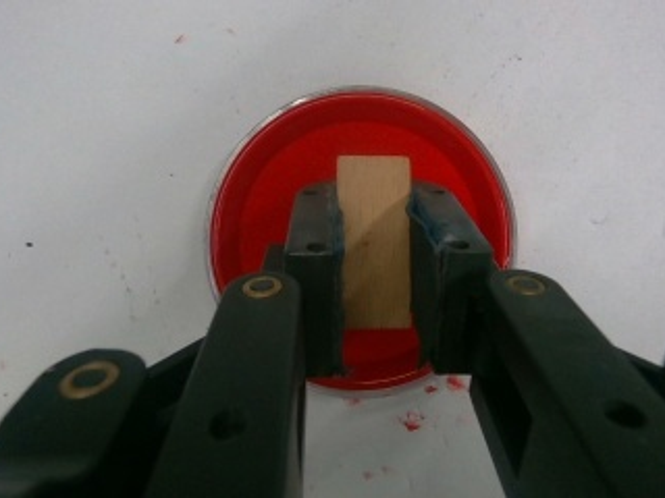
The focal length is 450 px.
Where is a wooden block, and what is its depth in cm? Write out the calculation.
Location: (373, 175)
Edge pixels: (374, 156), (374, 326)
Apparent size = 326 - 156 = 170 px
Actual size ≈ 3.9 cm
Depth = focal length × actual size / apparent size = 450 × 3.9 / 170 = 10.3 cm
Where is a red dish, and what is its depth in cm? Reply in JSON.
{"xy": [358, 121], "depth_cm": 11.8}
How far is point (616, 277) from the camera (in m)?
0.12
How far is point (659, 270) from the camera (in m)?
0.12
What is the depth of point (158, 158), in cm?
13.3
